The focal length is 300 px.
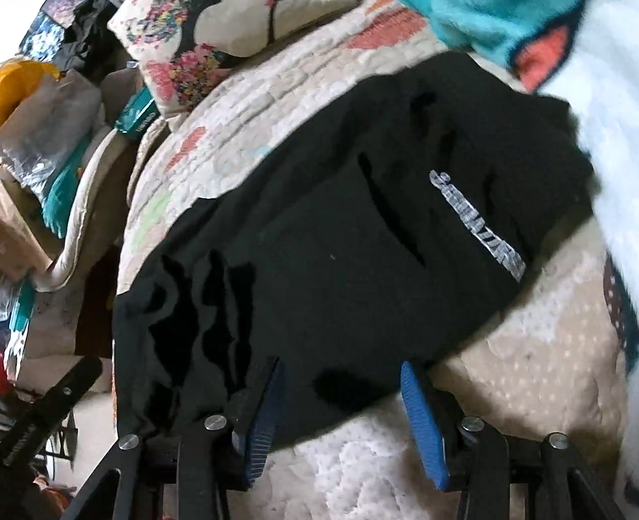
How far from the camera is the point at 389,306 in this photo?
12.8 cm

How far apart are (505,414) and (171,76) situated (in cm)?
56.4

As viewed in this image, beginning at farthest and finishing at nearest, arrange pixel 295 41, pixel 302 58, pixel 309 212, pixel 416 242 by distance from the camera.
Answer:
pixel 295 41, pixel 302 58, pixel 309 212, pixel 416 242

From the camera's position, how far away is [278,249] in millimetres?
179

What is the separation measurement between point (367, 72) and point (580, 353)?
0.866 feet

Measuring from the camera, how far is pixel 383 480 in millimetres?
102

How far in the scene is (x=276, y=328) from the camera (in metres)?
0.159

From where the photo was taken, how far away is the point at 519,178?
10.3 cm

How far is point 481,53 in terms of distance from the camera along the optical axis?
0.544 feet

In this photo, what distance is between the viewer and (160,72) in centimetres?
38.3

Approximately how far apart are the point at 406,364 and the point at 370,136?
0.124 m

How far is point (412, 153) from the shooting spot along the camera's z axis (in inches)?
5.64

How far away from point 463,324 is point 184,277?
0.182 m

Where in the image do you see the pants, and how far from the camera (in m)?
(326, 251), 0.158 m

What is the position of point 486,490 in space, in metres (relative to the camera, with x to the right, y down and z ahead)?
(0.035, 0.049, 0.044)

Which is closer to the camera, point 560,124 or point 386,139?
point 560,124

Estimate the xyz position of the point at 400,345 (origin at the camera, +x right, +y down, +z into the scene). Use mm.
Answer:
(34, 36, 121)

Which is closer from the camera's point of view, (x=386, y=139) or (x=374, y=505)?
(x=374, y=505)
